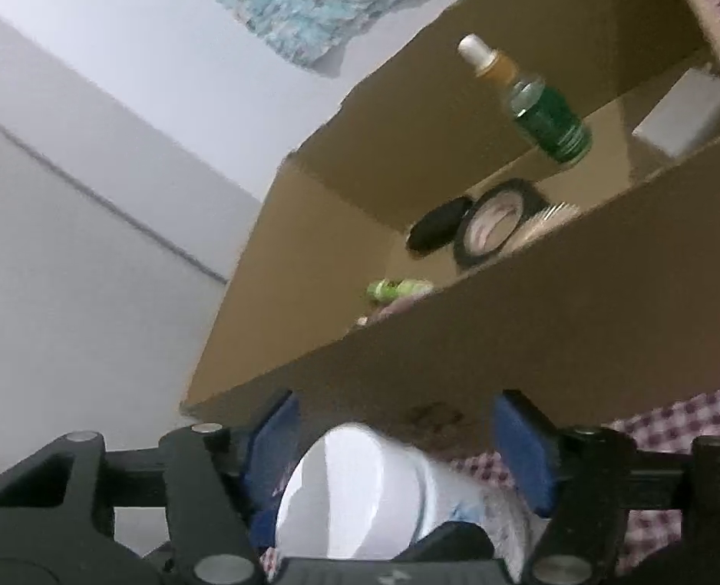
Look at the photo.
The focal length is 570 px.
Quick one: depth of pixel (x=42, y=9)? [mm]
around 1001 mm
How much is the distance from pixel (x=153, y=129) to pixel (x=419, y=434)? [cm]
around 102.1 cm
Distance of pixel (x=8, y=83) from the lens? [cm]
around 105.3 cm
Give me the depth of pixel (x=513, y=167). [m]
around 0.392 m
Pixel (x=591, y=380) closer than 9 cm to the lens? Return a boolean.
false
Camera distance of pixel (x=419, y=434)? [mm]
around 272 mm
